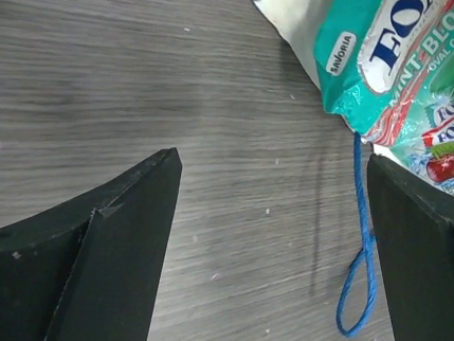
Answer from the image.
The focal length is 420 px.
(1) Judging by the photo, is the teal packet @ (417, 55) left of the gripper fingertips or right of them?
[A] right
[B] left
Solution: [A] right
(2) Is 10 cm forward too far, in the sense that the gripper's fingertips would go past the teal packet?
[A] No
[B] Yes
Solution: [B] Yes
